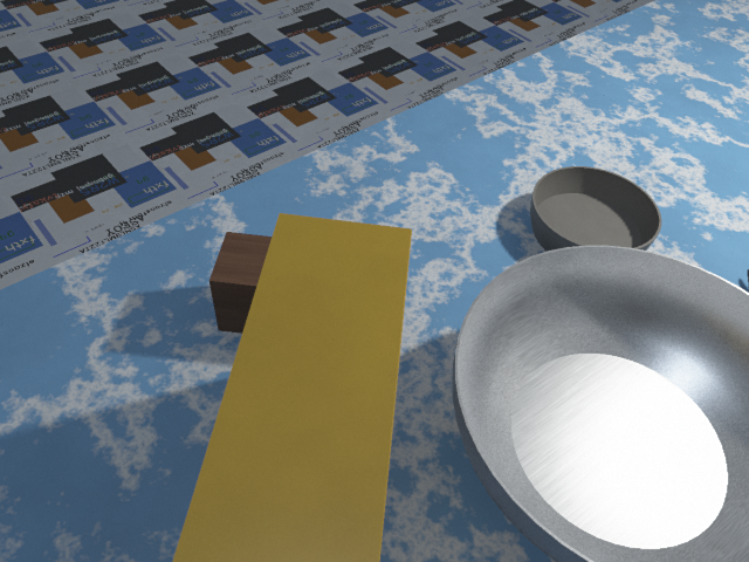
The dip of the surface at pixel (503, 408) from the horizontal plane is 28°.
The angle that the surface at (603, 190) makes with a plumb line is 15°.
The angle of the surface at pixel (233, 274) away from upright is 90°.
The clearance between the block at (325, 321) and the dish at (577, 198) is 6.2 inches.
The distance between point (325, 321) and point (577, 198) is 12.7 inches.
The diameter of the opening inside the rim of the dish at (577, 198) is 3.6 inches.
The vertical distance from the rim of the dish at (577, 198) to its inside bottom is 0.9 inches.
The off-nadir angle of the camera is 42°.
